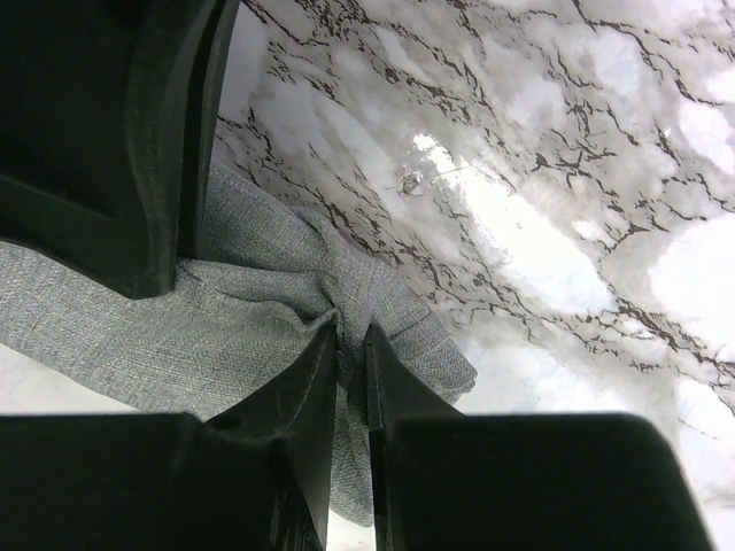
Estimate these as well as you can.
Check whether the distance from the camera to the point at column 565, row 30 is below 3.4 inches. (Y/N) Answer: N.
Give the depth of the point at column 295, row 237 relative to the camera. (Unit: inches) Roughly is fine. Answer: 6 inches.
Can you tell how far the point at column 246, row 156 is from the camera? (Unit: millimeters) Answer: 141 millimeters.
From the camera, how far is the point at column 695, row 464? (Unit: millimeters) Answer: 188 millimeters.
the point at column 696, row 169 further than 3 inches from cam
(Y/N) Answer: Y.
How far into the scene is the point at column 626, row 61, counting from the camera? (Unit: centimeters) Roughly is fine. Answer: 13 centimeters.
